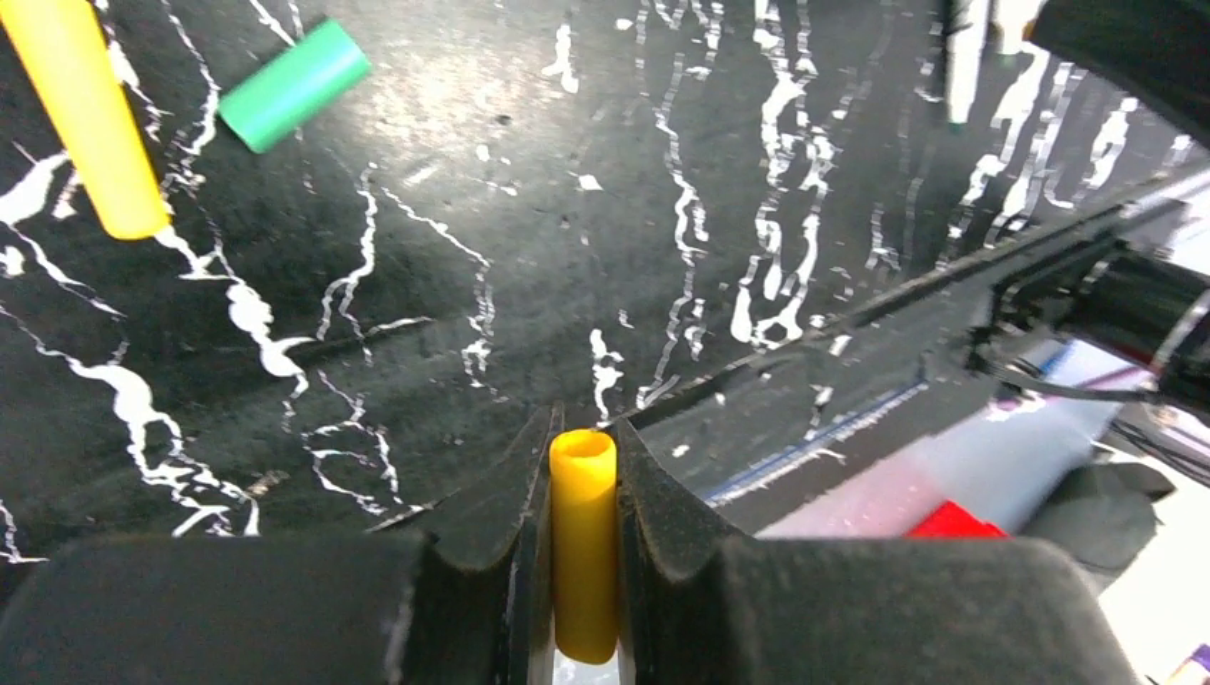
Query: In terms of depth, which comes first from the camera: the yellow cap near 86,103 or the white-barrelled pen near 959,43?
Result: yellow cap
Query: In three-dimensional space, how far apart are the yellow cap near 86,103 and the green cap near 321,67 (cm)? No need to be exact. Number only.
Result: 4
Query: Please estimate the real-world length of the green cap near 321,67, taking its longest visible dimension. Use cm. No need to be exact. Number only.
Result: 3
